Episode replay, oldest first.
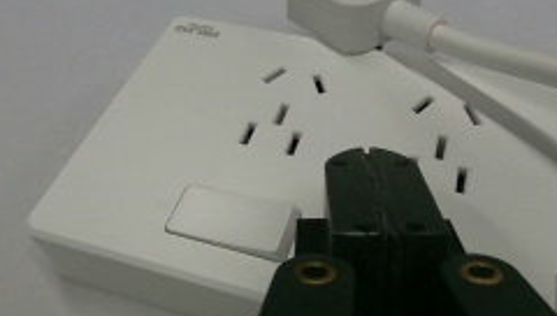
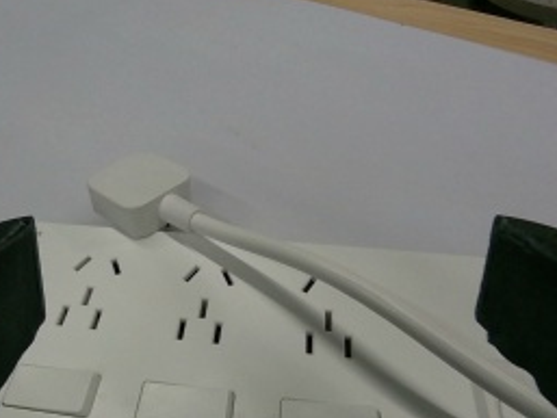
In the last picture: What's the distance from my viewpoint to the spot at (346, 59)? 32.7 centimetres
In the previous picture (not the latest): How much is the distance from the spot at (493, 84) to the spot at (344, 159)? 5.8 centimetres
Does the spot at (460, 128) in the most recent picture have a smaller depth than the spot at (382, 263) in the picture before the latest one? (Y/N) N
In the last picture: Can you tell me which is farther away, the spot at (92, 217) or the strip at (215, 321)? The spot at (92, 217)
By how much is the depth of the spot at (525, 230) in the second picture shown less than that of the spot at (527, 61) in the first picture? 3.0 centimetres
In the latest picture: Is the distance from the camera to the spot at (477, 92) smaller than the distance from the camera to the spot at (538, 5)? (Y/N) Y
